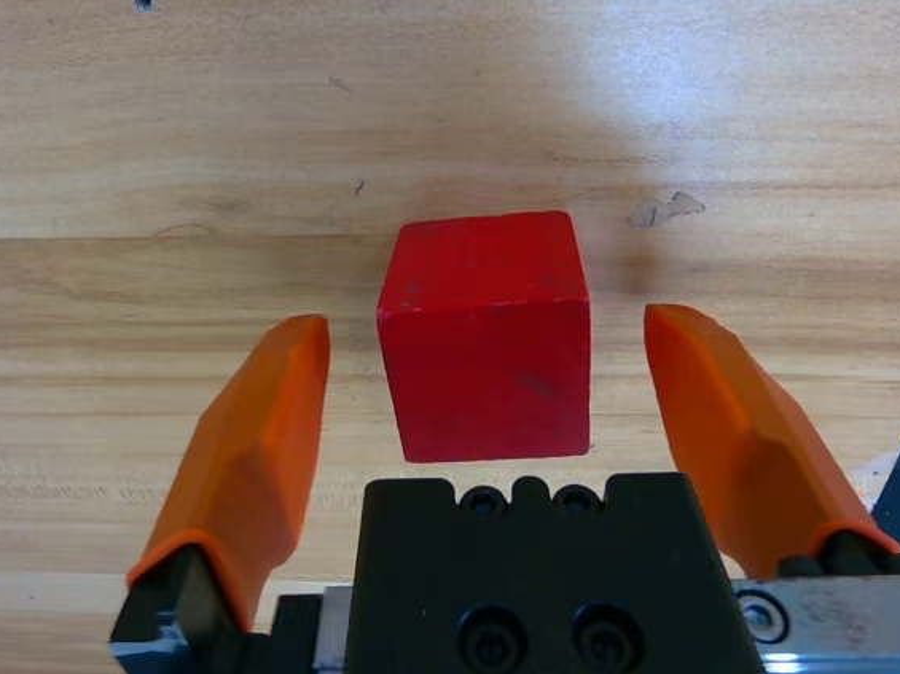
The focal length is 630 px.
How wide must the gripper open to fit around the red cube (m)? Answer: 0.037 m
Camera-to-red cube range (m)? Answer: 0.109 m
